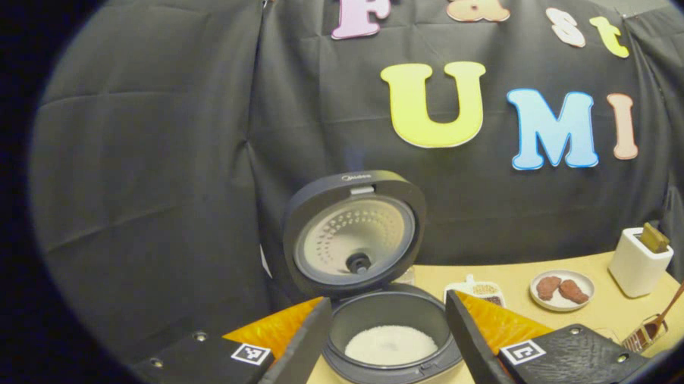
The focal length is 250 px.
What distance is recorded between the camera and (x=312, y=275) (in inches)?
15.24

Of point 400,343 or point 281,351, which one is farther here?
point 400,343

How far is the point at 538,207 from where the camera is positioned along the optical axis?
2.031ft

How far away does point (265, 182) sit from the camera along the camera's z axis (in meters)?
0.881

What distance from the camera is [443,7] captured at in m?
0.580

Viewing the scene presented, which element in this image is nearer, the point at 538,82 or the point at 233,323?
the point at 538,82

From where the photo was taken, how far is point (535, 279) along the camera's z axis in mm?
504

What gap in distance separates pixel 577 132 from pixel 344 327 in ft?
3.160

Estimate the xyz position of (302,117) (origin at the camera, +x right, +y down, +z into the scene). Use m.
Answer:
(-0.147, -0.289, 0.803)

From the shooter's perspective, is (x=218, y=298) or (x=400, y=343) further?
(x=218, y=298)

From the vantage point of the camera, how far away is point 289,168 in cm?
84.5

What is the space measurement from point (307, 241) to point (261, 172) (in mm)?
601

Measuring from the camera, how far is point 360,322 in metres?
0.417

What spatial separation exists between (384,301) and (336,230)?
20.0 centimetres

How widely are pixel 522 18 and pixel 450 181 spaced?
802mm

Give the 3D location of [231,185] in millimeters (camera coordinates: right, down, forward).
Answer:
(-397, -20, 802)

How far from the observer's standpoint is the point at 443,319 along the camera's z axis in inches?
13.54

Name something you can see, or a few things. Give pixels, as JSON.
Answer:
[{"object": "toaster", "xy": [638, 262]}, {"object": "rice cooker", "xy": [388, 365]}]
